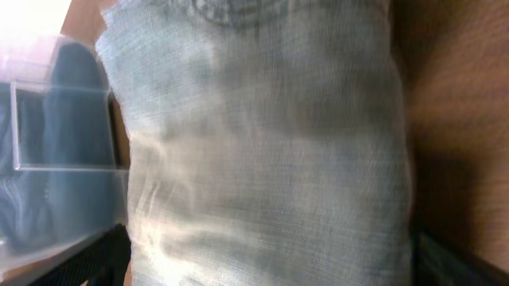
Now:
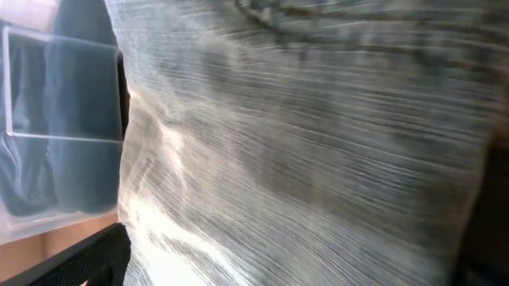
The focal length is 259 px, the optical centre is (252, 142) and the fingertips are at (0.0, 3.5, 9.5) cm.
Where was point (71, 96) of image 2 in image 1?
[69, 136]
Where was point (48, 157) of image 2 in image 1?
[46, 199]
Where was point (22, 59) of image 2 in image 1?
[23, 113]
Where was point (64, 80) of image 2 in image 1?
[63, 123]
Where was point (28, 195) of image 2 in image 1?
[28, 237]
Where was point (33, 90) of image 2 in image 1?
[33, 138]
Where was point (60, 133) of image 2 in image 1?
[61, 168]
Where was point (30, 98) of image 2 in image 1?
[30, 144]
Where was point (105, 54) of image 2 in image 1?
[97, 98]
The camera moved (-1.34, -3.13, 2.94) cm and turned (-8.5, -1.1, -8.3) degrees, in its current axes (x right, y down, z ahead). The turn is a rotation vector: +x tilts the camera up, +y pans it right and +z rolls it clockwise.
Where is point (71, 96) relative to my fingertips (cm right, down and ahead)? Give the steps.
Same point in image 1: (69, 136)
Lens distortion: small
With the camera's turn undone = (69, 136) rotated by (8.5, 1.1, 8.3) degrees = (78, 71)
Shift in y = 71 - 96 = -25 px
Pixels from centre = 71 - 142 = -71 px
Depth = (focal length × move down - pixels from centre × move ahead) / shift = (259 × (-3.13) - (-71) × 2.94) / (-25) = (-810.67 - (-208.74)) / (-25) = -601.93 / (-25) = 24.1 cm
Right of the camera ≈ -17.1 cm
Down from the camera ≈ -4.3 cm
Offset = (right, down, depth) - fingertips = (-17.1, -4.3, 24.1) - (0.0, 3.5, 9.5) = (-17.1, -7.8, 14.6) cm
Would closing now pinch that exact spot? no
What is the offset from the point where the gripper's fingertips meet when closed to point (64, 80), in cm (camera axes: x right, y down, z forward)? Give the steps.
Same point in image 1: (63, 123)
Lens distortion: small
With the camera's turn undone = (63, 123) rotated by (8.5, 1.1, 8.3) degrees = (73, 57)
Shift in y = 57 - 80 = -23 px
Pixels from centre = 57 - 142 = -85 px
Depth = (focal length × move down - pixels from centre × move ahead) / shift = (259 × (-3.13) - (-85) × 2.94) / (-23) = (-810.67 - (-249.9)) / (-23) = -560.77 / (-23) = 24.4 cm
Right of the camera ≈ -17.9 cm
Down from the camera ≈ -5.9 cm
Offset = (right, down, depth) - fingertips = (-17.9, -5.9, 24.4) - (0.0, 3.5, 9.5) = (-17.9, -9.4, 14.9) cm
Would closing now pinch that exact spot? no
